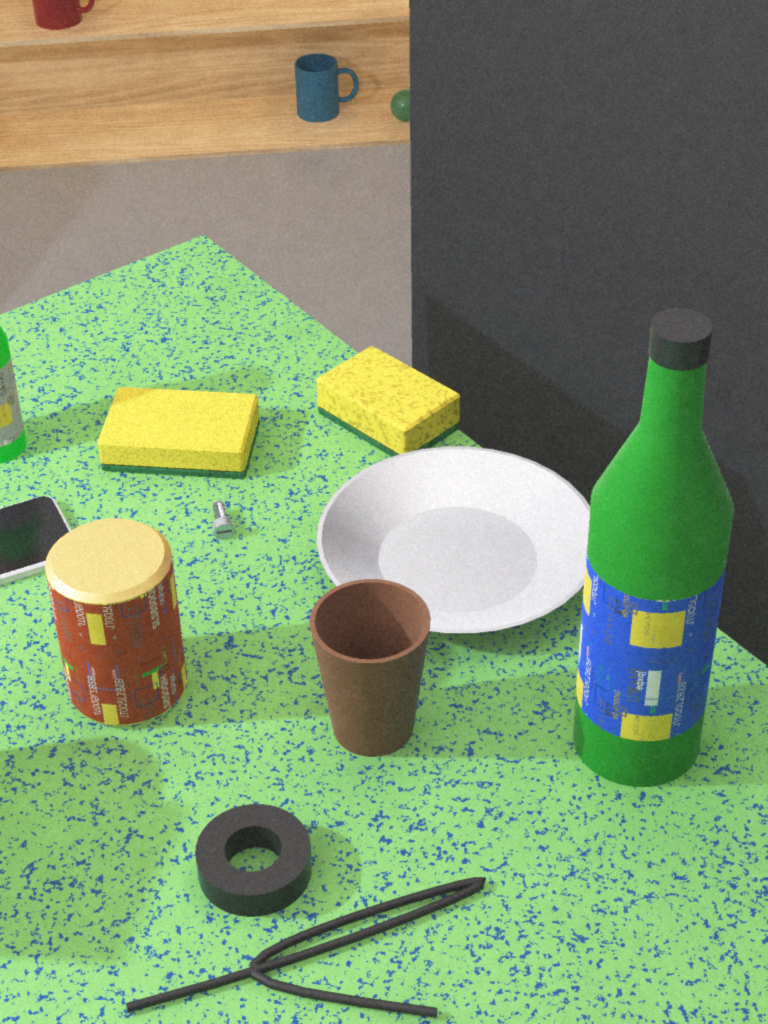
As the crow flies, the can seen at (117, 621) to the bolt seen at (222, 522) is 19.5 centimetres.
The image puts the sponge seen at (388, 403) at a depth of 128.4 centimetres.
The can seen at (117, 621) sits 103.3 centimetres from the camera.
